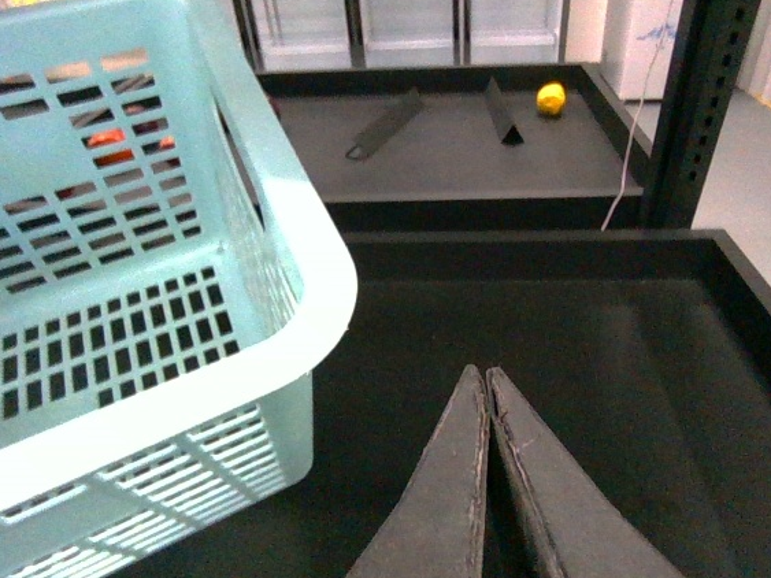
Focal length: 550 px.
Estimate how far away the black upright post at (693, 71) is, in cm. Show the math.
Physical span ≈ 7.6 cm
Endpoints: (671, 65), (734, 84)
Apparent span = √((734 - 671)² + (84 - 65)²) = 66 px
Depth = focal length · physical span / apparent span = 550 · 7.6 / 66 = 63.3 cm
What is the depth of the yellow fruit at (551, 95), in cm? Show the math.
Physical span ≈ 9.0 cm
Endpoints: (551, 81), (551, 118)
Apparent span = 118 - 81 = 37 px
Depth = focal length · physical span / apparent span = 550 · 9.0 / 37 = 133.8 cm
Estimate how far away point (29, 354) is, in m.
0.356
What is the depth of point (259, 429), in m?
0.207
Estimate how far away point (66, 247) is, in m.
0.349
